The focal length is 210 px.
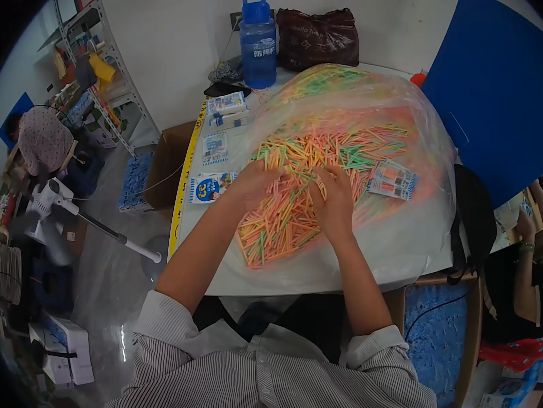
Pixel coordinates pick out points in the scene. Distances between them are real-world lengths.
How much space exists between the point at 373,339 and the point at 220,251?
10.55 inches

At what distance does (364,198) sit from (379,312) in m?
0.245

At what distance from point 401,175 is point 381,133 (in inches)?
7.20

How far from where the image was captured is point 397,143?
515 millimetres

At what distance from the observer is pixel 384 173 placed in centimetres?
43.0

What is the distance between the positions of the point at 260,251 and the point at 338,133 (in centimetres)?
34.9

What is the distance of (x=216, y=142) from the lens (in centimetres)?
52.2

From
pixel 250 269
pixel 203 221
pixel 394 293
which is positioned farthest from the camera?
pixel 394 293

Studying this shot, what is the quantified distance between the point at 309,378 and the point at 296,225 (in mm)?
280

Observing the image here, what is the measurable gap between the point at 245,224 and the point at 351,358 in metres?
0.309

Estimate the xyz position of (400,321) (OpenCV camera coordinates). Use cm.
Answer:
(32.4, 29.9, 39.4)

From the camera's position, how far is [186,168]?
19.33 inches

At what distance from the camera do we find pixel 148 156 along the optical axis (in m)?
1.150

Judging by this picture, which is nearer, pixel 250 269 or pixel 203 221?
pixel 203 221

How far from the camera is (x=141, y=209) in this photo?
1060mm

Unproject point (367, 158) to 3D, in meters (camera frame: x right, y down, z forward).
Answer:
(0.238, -0.118, 0.474)

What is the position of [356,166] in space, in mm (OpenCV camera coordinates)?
(194, -89, 446)

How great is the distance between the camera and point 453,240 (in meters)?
0.363

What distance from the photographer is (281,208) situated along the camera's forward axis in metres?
0.410

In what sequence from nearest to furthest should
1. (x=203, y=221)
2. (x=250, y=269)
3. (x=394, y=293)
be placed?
(x=203, y=221) → (x=250, y=269) → (x=394, y=293)

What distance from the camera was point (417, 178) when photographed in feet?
1.340
